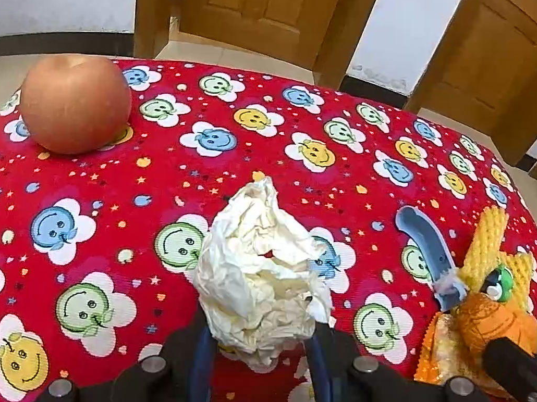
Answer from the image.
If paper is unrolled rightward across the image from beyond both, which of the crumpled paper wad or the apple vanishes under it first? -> The apple.
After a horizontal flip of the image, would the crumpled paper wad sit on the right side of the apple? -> No.
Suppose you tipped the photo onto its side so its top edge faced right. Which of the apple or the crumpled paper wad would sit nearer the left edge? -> The crumpled paper wad.
